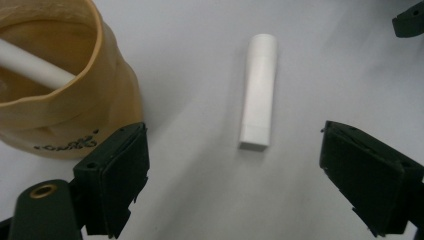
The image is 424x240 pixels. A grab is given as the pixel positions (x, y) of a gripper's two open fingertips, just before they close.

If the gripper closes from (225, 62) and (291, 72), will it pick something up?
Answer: Yes

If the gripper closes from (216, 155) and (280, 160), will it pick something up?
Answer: No

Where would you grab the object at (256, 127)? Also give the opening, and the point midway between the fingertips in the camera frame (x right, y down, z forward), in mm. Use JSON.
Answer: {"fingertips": [[228, 89], [284, 98]], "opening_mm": 44, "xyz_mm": [34, -20, 168]}

